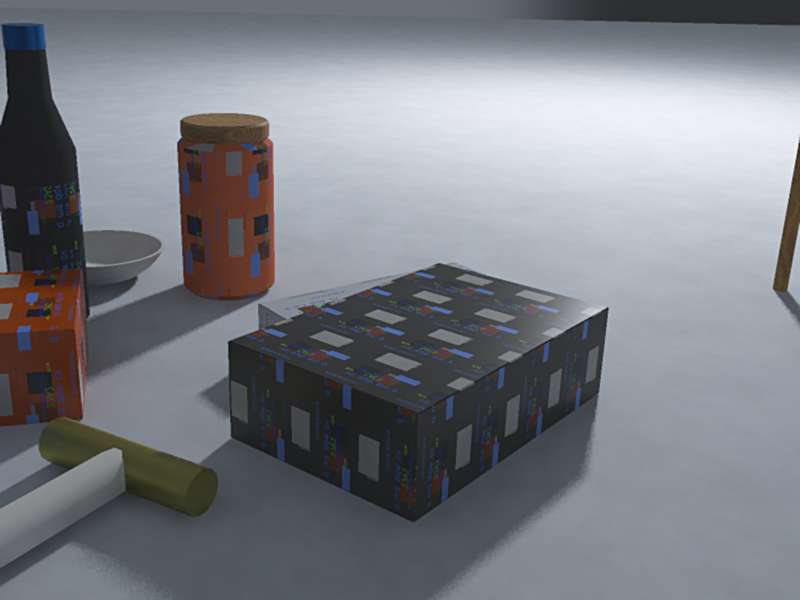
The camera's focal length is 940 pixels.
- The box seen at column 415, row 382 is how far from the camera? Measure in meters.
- around 0.519m
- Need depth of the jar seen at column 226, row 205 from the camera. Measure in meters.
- around 0.787m
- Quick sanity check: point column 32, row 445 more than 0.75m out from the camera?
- no
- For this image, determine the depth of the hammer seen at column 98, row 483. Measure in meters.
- around 0.497m
